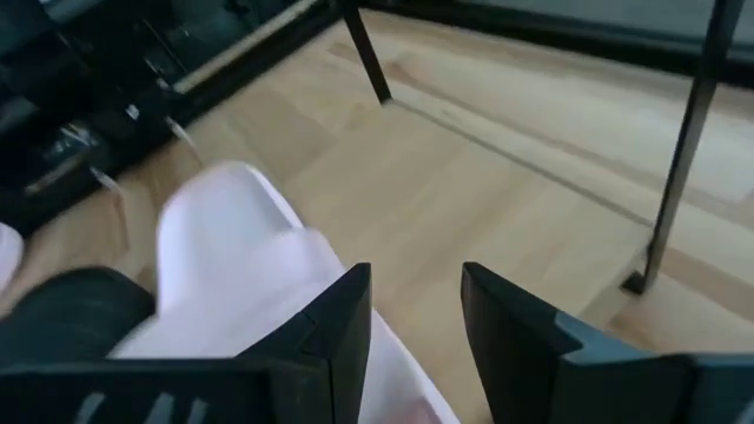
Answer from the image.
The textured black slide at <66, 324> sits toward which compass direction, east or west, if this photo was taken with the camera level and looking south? east
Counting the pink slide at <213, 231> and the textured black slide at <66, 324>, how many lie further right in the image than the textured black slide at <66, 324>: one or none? one
